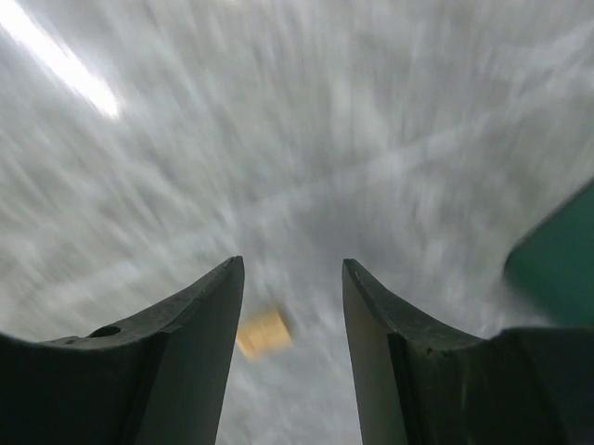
Q: Out of the spot at (192,296) and the spot at (187,212), which one is the farther away?
A: The spot at (187,212)
Q: between the spot at (245,55) and the spot at (521,325) which is further from camera
A: The spot at (521,325)
Q: Quick one: depth of the spot at (413,57)?
A: 191 mm
Q: How far into the scene is the spot at (227,236), counting from the camera?
A: 215 mm
Q: Estimate how far from the lens the spot at (423,167) is.
A: 216 mm
Q: Length of the straight line joining the spot at (187,212) and the spot at (423,167)?
A: 140 mm
